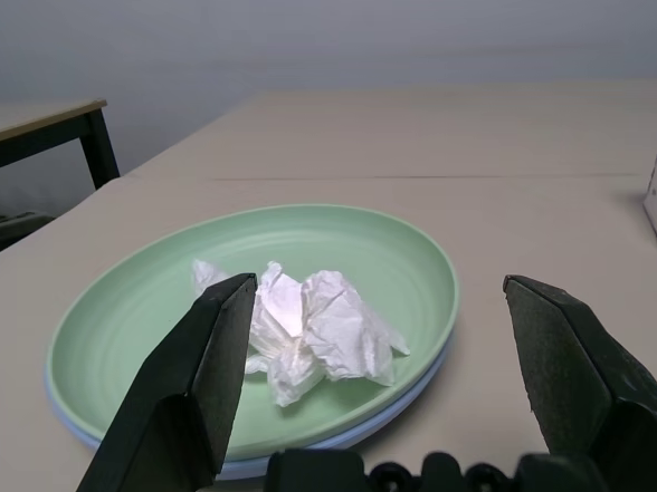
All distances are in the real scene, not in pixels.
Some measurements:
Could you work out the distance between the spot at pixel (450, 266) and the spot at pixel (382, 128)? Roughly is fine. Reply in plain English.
About 45 centimetres, straight-line.
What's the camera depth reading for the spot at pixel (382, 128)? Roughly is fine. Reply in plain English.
Roughly 62 centimetres.
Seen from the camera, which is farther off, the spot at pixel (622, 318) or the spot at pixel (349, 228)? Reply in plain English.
The spot at pixel (349, 228) sits farther back.
